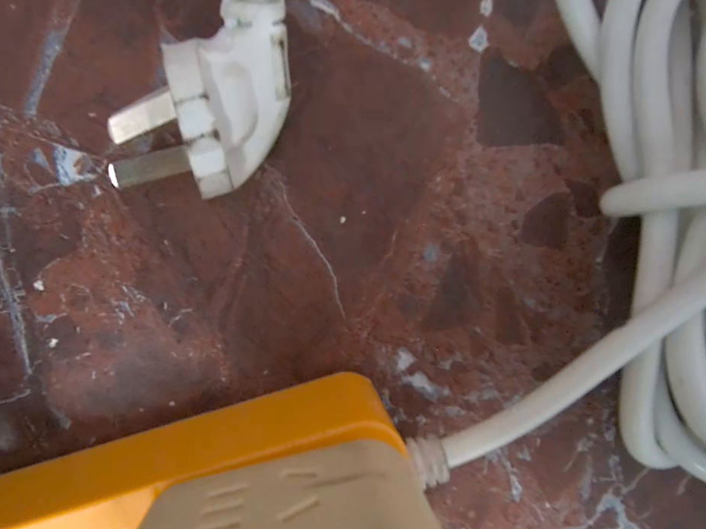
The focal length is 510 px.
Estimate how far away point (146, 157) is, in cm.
14.2
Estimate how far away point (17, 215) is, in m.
0.14
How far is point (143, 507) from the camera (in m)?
0.11
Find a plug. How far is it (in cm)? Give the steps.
Pixel: (228, 94)
Endpoints: (173, 43), (284, 118)
Span in pixels = √((284 - 173)² + (118 - 43)²) = 134 px
Actual span ≈ 2.9 cm
Distance from the camera = focal length × actual span / span in pixels = 510 × 2.9 / 134 = 11.0 cm
